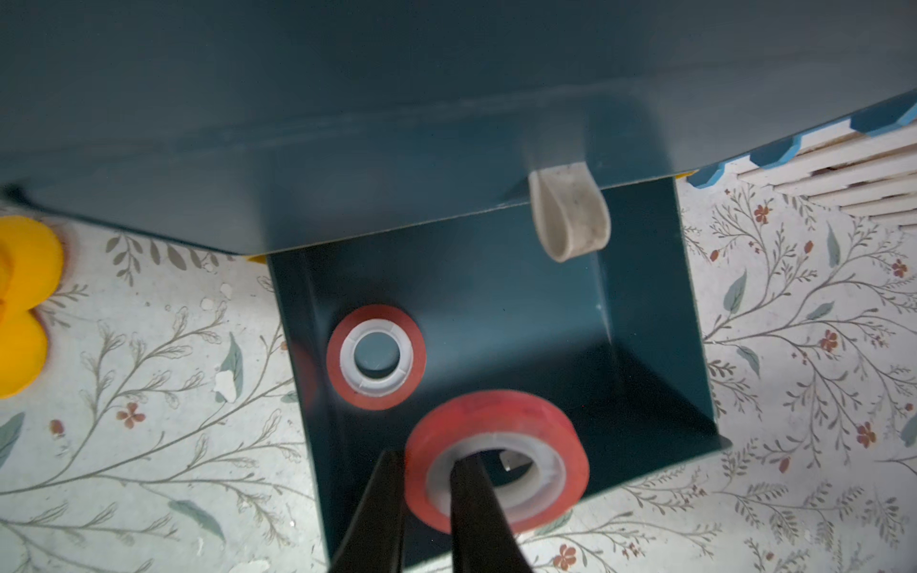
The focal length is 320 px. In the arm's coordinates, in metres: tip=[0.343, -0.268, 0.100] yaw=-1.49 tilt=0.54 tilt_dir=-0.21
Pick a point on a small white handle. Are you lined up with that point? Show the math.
Small white handle: pixel (571, 216)
Spot straight below the gripper: (436, 465)
Error right in the image: about 0.027 m
Error up in the image: about 0.064 m
Image right, in the arm's axes = (cos(yaw), sin(yaw)) = (cos(-1.49), sin(-1.49)) = (0.081, -0.997)
Image up, in the arm's axes = (-sin(yaw), cos(yaw)) = (0.997, 0.081)
Move = error right * image right + error up * image up = 0.027 * (0.081, -0.997) + 0.064 * (0.997, 0.081) = (0.066, -0.022) m
New position = tip + move = (0.343, -0.268) + (0.066, -0.022) = (0.409, -0.290) m
Length of the move = sqrt(0.066^2 + (-0.022)^2) = 0.070 m
Lined up (within 0.02 m)? 0.070 >= 0.02, so no
